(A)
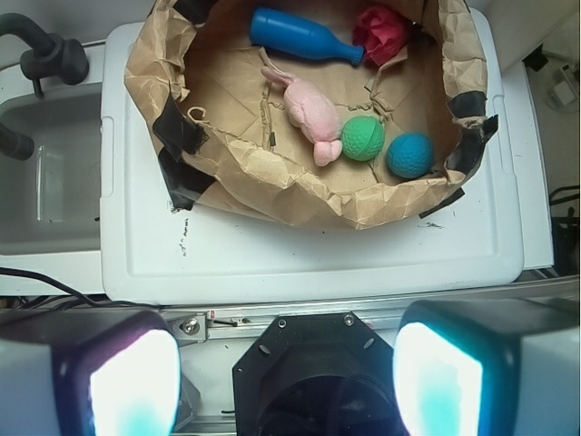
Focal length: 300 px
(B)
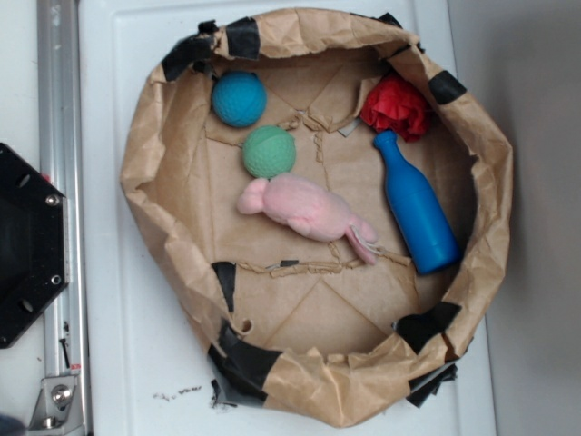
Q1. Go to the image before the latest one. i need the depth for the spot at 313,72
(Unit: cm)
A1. 32 centimeters

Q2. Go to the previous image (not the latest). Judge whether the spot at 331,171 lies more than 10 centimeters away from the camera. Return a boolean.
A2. True

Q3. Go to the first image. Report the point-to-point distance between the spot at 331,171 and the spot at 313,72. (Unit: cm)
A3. 11 centimeters

